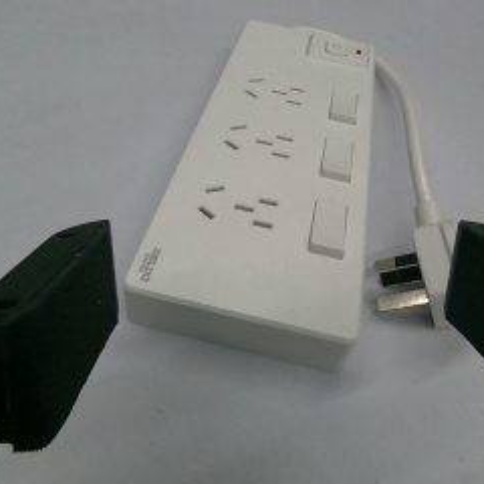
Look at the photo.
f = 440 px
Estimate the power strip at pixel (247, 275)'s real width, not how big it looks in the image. 83 millimeters
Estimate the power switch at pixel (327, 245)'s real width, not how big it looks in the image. 15 millimeters
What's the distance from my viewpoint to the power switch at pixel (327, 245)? 171 millimeters
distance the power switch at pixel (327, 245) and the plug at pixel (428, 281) 39 millimeters
